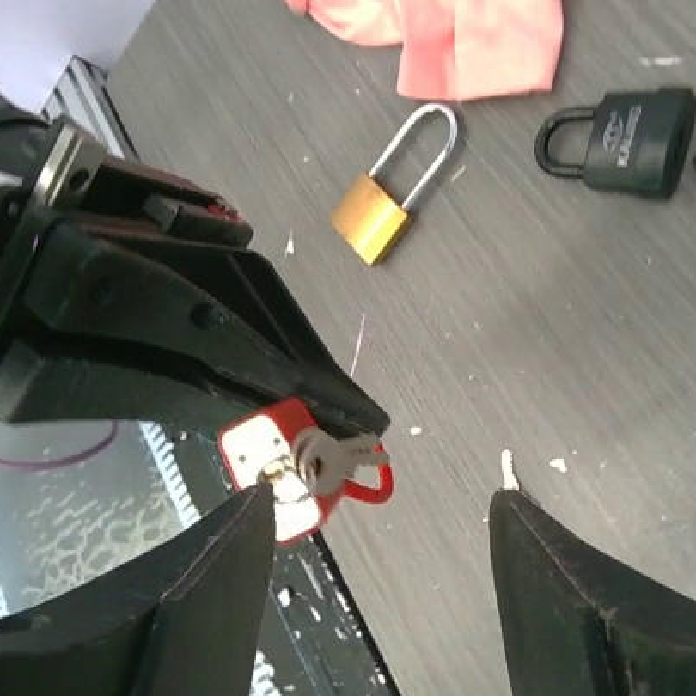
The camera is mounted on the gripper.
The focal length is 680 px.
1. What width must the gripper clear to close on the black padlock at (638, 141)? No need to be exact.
2 inches.
